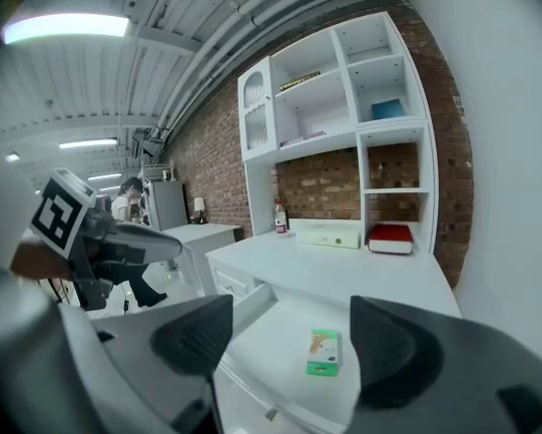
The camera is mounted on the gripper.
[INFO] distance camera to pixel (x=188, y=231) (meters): 1.73
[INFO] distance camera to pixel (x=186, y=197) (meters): 2.66
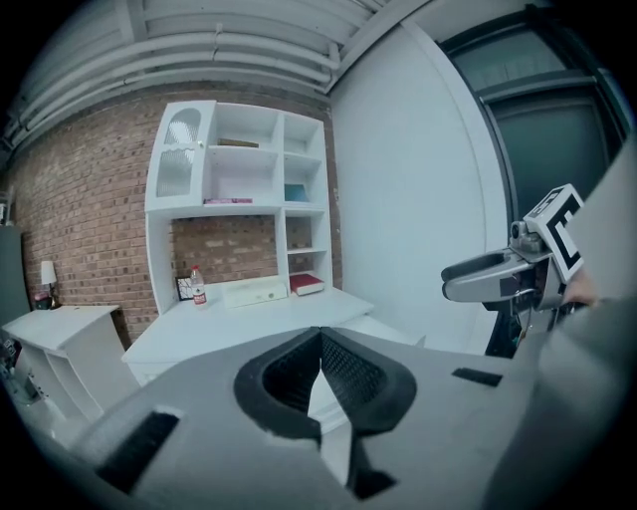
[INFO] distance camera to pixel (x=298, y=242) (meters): 1.16
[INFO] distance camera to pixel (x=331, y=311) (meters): 0.64
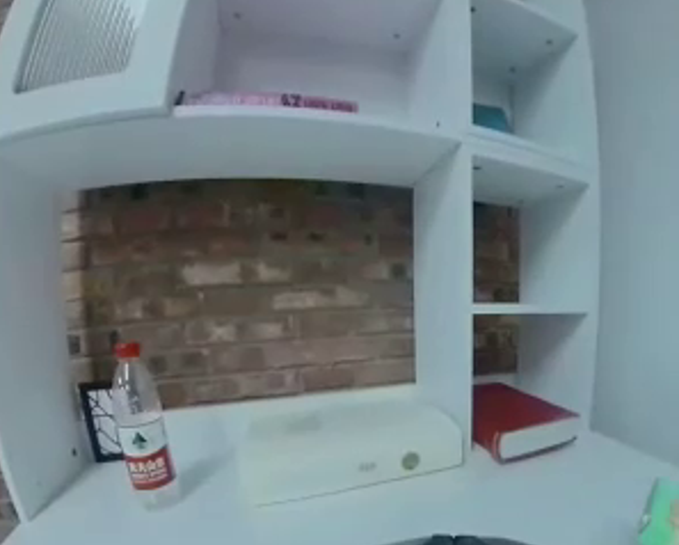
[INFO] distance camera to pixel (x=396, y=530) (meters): 0.32
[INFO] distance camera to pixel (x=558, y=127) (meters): 0.64
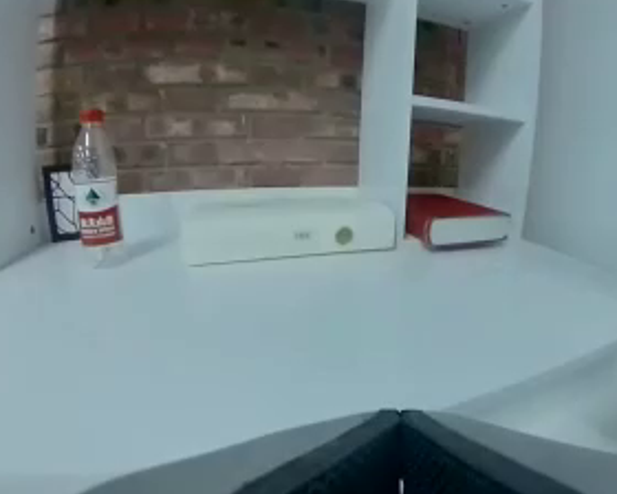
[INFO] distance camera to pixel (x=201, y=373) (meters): 0.26
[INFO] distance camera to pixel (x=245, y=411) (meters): 0.21
